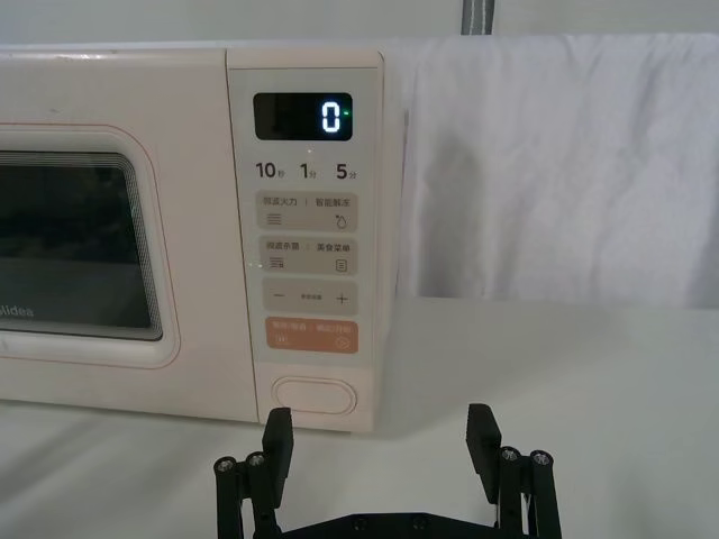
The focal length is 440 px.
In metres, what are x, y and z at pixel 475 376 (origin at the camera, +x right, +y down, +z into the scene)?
(0.104, 0.093, 0.392)

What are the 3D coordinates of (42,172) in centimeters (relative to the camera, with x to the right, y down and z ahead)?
(-18.9, -6.0, 26.2)

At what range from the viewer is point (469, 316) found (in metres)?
0.501

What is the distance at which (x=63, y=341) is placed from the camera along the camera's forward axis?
1.013 feet

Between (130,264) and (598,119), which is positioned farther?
(598,119)

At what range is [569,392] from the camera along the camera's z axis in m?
0.372

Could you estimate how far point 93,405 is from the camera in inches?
12.84

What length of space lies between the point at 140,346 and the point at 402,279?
0.393 m

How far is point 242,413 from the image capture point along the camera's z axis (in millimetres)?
310

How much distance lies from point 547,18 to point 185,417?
68.4 cm

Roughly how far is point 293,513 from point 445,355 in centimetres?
21.4

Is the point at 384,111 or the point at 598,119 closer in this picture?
the point at 384,111

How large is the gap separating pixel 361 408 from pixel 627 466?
186 mm

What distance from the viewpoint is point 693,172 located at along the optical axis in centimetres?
53.6

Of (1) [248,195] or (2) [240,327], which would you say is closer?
(1) [248,195]

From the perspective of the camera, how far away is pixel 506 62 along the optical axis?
20.51 inches

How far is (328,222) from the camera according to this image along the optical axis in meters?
0.251

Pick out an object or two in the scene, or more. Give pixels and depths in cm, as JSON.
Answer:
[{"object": "button", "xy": [312, 398], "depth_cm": 29.7}, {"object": "backdrop", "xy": [562, 168], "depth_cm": 55.4}, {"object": "orange key", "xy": [312, 335], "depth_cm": 27.9}]
